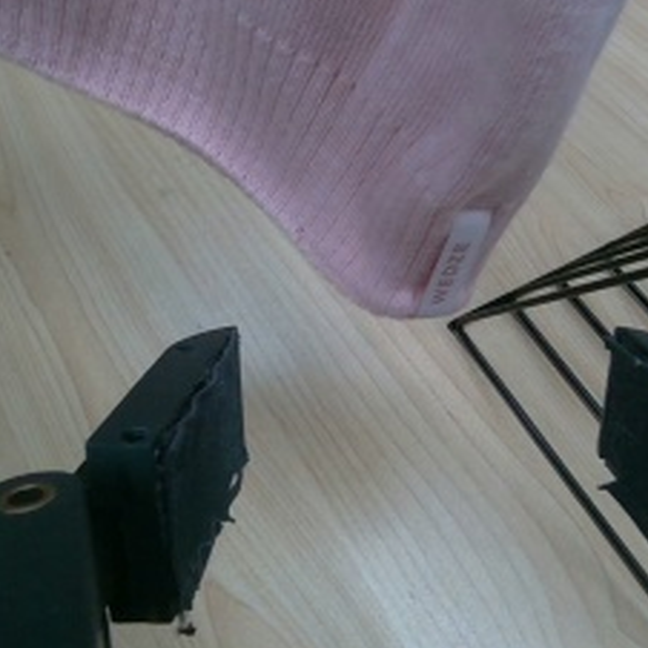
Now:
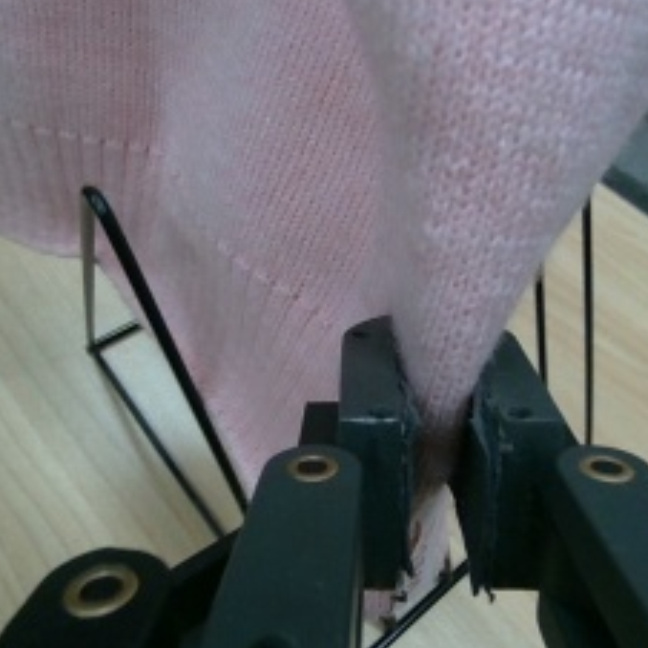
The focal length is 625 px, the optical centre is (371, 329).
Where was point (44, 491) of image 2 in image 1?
[432, 468]
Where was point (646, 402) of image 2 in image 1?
out of view
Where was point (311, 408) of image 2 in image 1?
on the gripper
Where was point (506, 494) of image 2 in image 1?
on the gripper
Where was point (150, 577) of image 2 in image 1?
on the gripper
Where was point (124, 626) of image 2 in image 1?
on the gripper
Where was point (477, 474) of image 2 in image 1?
on the gripper
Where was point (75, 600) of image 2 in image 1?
on the gripper
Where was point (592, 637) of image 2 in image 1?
on the gripper
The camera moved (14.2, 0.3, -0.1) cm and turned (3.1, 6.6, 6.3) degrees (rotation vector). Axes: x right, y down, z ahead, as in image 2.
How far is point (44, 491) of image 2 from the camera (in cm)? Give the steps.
Same point in image 1: (432, 468)
Lens distortion: small
Corrected for the turn = (432, 468) rotated by (-3.1, -6.6, -6.3) degrees = (377, 499)
Shift in x = 377 − 44 = 333 px
Pixels from centre = 377 − 371 = 6 px
Depth = (focal length × move right − pixels from centre × move ahead) ÷ shift = (625 × 14.2 − 6 × (-0.1)) ÷ 333 = (8875 − (-0.6)) ÷ 333 = 8875.6 ÷ 333 = 26.7 cm
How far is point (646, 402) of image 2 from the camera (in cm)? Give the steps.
Same point in image 1: out of view, so can't triangulate
Depth by eye ≈ 32.4 cm
